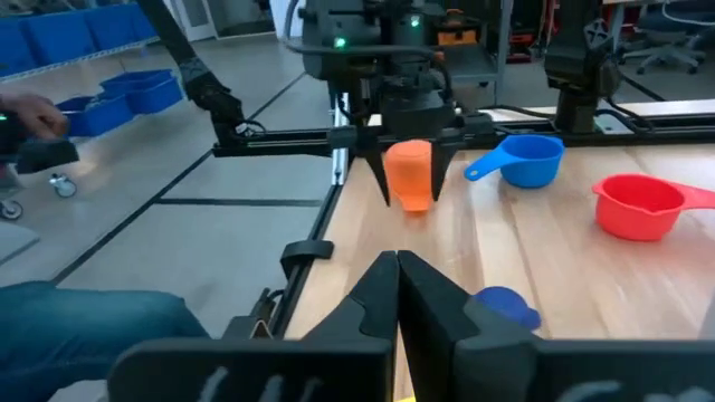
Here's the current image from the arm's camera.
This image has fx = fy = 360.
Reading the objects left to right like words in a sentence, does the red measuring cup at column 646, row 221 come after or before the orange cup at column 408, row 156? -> After.
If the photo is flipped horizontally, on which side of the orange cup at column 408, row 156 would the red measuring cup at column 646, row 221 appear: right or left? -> Left.
